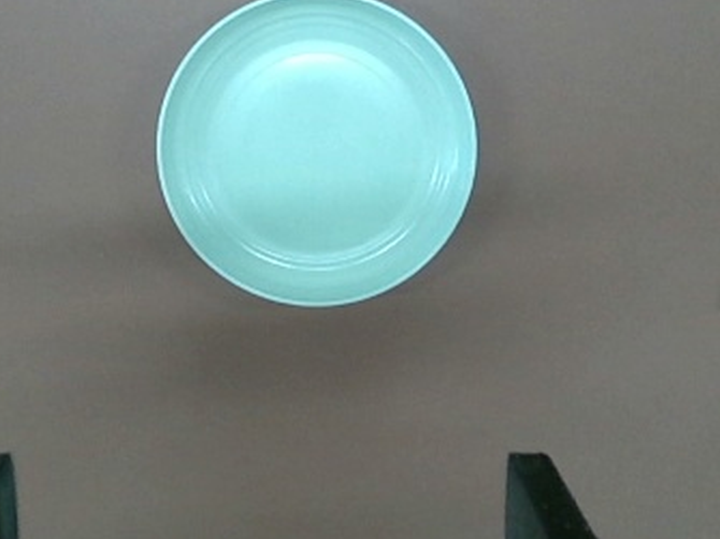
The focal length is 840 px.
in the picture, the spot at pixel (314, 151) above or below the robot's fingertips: above
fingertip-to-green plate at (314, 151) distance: 37 cm
